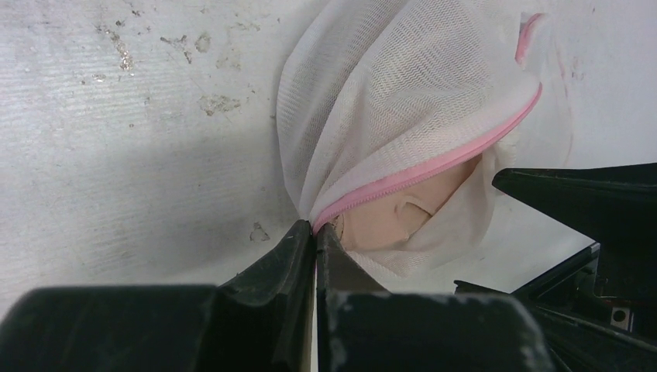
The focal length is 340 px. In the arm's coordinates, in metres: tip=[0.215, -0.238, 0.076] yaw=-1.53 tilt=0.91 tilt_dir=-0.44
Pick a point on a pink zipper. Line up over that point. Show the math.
Pink zipper: at (411, 176)
Spot straight below the gripper: (263, 207)
Error right in the picture ~ 0.017 m
Error up in the picture ~ 0.025 m
Picture right, in the arm's axes = (cos(yaw), sin(yaw)) = (cos(-1.53), sin(-1.53)) = (0.041, -0.999)
Picture up, in the arm's axes = (-sin(yaw), cos(yaw)) = (0.999, 0.041)
Move = error right * picture right + error up * picture up = 0.017 * (0.041, -0.999) + 0.025 * (0.999, 0.041) = (0.026, -0.016) m
Target = tip + move = (0.215, -0.238) + (0.026, -0.016) = (0.241, -0.254) m
Distance to move = sqrt(0.026**2 + (-0.016)**2) = 0.031 m
Lined up already (within 0.02 m)? 0.031 >= 0.02, so no
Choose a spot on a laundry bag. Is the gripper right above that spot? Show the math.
Laundry bag: at (411, 87)
Spot straight below the gripper: (263, 207)
Error right in the picture ~ 0.028 m
Error up in the picture ~ 0.060 m
Picture right, in the arm's axes = (cos(yaw), sin(yaw)) = (cos(-1.53), sin(-1.53)) = (0.041, -0.999)
Picture up, in the arm's axes = (-sin(yaw), cos(yaw)) = (0.999, 0.041)
Move = error right * picture right + error up * picture up = 0.028 * (0.041, -0.999) + 0.060 * (0.999, 0.041) = (0.061, -0.026) m
Target = tip + move = (0.215, -0.238) + (0.061, -0.026) = (0.276, -0.264) m
Distance to move = sqrt(0.061**2 + (-0.026)**2) = 0.066 m
Lined up (within 0.02 m)? 0.066 >= 0.02, so no
